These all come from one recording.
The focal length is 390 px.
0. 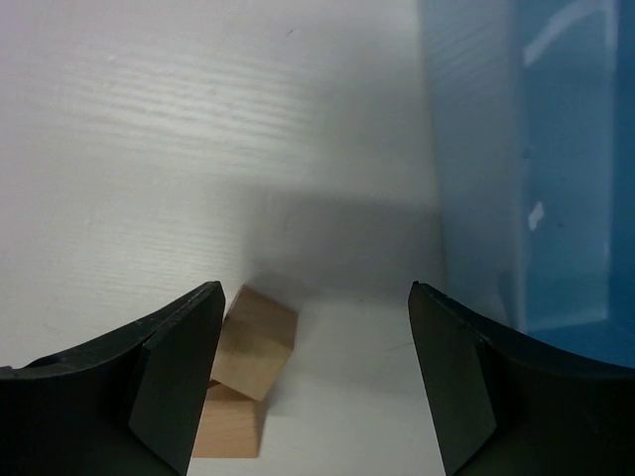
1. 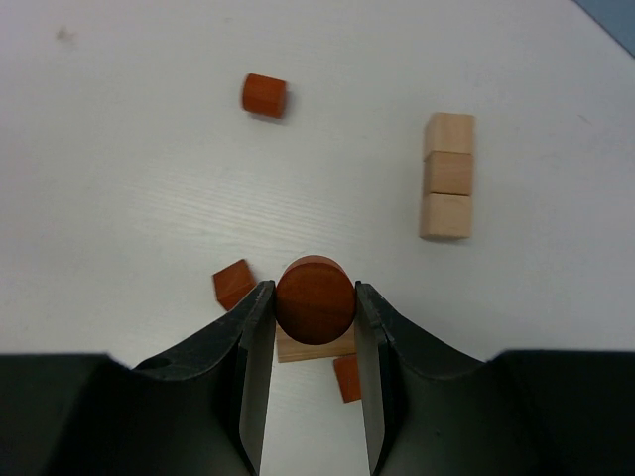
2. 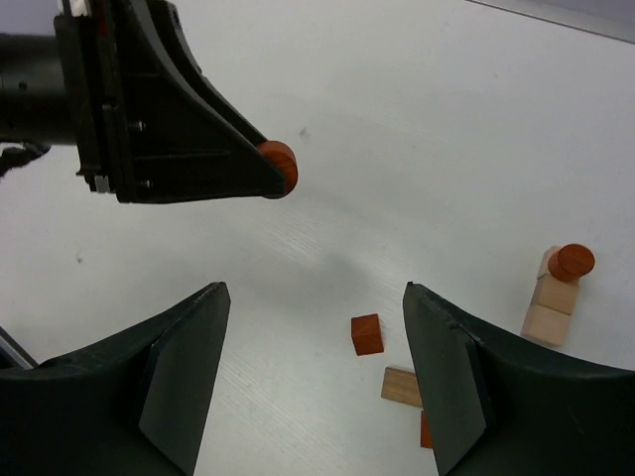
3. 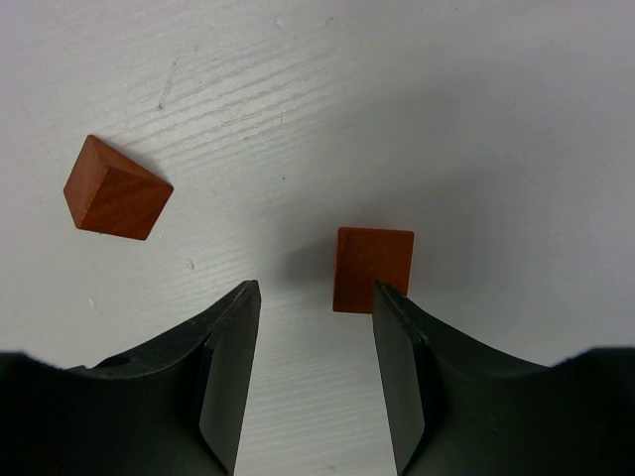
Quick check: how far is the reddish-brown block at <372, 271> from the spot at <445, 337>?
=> 6.2 cm.
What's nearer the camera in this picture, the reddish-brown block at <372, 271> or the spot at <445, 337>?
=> The spot at <445, 337>.
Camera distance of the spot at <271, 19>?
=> 14.6 cm.
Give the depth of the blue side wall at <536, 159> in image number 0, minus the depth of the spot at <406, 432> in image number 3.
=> 6.6 cm.
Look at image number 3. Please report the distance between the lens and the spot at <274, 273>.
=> 17.4 cm.
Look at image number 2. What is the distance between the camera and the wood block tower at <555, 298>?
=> 35.7 cm.
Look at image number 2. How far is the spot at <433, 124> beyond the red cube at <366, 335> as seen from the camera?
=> 6.6 cm.
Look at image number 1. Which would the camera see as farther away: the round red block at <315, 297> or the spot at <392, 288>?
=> The spot at <392, 288>.
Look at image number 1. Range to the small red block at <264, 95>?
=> 29.0 cm.
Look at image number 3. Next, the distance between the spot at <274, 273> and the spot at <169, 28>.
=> 10.7 cm.
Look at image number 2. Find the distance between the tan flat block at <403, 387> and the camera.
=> 38.3 cm.
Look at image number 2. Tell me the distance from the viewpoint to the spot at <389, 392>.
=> 38.5 cm.
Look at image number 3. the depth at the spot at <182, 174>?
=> 16.4 cm.
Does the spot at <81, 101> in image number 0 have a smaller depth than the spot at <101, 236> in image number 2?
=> Yes.
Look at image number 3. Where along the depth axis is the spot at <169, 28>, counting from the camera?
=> 14.8 cm.
